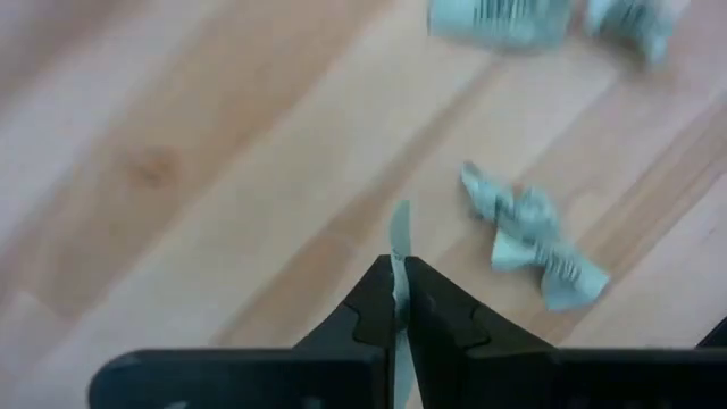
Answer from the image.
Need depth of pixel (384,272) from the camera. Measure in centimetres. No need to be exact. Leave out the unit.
9
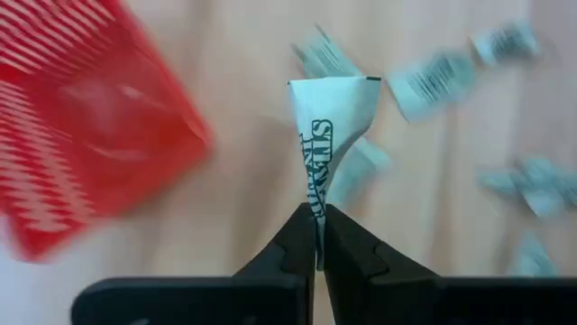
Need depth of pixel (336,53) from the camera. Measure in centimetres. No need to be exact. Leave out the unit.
21
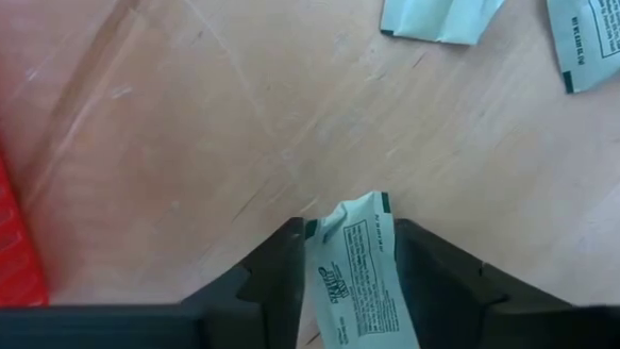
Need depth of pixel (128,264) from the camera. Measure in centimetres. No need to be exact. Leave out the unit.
11
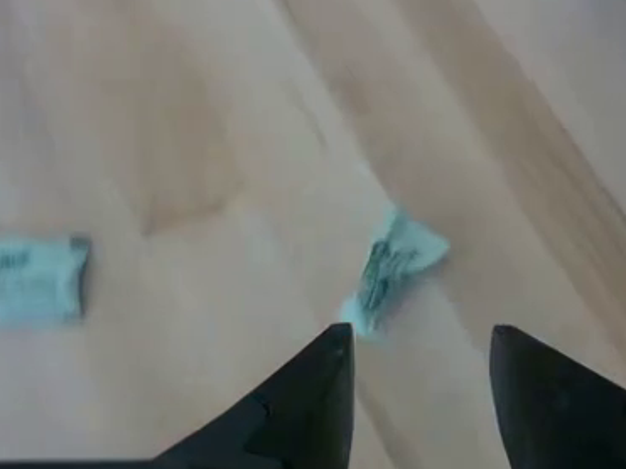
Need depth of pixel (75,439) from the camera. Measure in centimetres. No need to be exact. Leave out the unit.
20
